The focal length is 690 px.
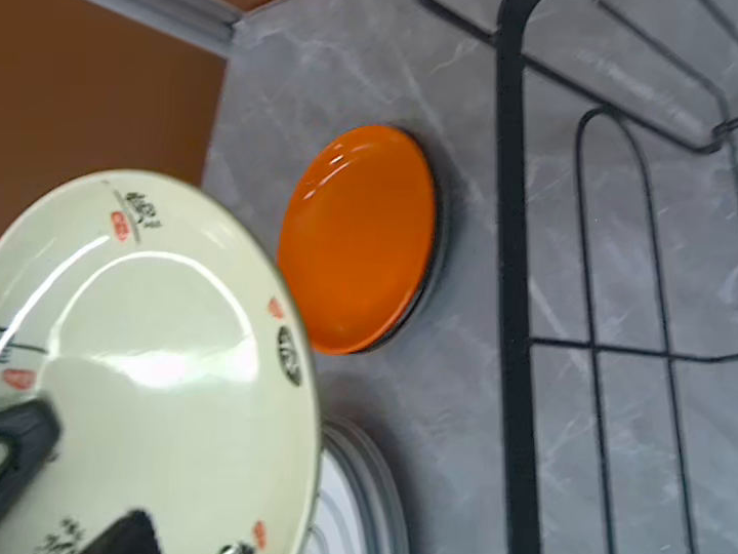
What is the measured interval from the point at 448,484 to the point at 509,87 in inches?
10.38

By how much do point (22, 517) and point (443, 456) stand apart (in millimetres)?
223

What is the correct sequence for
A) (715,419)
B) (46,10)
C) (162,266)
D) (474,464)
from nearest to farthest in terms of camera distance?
(162,266), (715,419), (474,464), (46,10)

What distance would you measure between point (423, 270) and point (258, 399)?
216 mm

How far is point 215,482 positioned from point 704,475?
8.26 inches

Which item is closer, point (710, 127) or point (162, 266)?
point (162, 266)

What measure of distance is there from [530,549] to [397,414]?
0.273 m

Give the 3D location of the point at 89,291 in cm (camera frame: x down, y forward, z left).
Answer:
(0.2, 27.3, 9.3)

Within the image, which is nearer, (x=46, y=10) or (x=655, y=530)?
(x=655, y=530)

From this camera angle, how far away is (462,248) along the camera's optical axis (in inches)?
17.87

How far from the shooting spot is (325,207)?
0.537m

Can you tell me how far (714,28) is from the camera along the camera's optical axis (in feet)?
1.080

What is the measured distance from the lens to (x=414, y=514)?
45.0 centimetres

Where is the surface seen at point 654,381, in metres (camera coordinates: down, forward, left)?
(0.049, 0.334, -0.143)

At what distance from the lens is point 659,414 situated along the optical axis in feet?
1.085

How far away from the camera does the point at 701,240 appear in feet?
1.056

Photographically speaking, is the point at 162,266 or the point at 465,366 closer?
the point at 162,266

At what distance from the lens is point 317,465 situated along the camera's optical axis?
21.8 centimetres

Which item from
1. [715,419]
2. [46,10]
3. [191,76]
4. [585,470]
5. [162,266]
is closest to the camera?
[162,266]

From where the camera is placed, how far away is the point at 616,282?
14.12 inches

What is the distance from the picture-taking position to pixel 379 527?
1.392 feet

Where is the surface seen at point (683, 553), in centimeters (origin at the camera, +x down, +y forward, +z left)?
(11.8, 31.4, -14.5)

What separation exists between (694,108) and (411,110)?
23.3 cm
